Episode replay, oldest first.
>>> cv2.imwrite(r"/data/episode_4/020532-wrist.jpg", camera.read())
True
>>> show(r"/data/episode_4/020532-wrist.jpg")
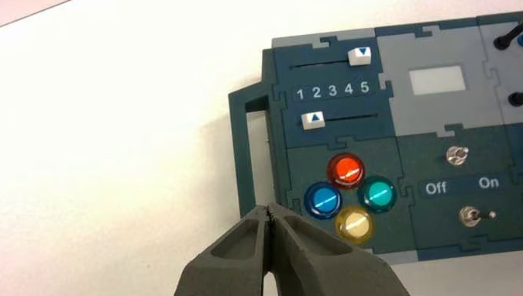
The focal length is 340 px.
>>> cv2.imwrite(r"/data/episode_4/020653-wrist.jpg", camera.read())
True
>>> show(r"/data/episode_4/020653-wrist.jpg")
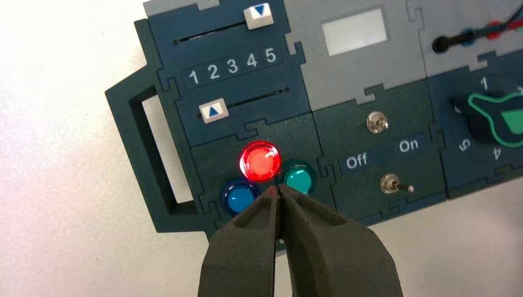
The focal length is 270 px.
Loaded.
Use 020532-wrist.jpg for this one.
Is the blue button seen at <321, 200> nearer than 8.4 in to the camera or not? Nope.
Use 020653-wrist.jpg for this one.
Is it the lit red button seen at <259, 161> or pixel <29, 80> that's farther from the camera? Pixel <29, 80>.
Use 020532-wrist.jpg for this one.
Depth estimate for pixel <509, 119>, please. 12.4 in.
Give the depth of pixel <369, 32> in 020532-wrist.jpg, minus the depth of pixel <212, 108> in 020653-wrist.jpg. 5.6 in.
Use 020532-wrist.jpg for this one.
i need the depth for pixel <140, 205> 14.6 in.
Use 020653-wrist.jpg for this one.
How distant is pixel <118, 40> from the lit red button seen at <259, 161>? 7.7 in.
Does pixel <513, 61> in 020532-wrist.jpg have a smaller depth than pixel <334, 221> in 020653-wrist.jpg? Nope.
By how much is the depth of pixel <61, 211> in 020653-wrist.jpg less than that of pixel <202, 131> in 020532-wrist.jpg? 4.1 in.
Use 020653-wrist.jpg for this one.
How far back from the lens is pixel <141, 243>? 11.9 in.
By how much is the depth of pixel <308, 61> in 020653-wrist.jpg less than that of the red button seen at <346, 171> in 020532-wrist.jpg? 3.4 in.
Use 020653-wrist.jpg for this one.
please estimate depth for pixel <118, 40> 10.5 in.
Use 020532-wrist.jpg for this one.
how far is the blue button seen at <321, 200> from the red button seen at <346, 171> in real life 1.3 in.
